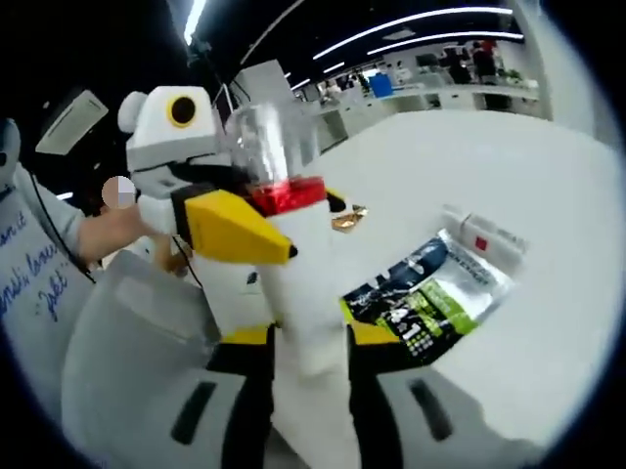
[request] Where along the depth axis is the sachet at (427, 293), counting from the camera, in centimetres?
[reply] 16.7
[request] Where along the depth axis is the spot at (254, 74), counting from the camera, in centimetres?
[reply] 350.8
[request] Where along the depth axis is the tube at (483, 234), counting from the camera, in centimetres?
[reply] 15.7
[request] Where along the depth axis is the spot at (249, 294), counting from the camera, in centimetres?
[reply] 27.7
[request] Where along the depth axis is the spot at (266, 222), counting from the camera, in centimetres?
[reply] 7.6
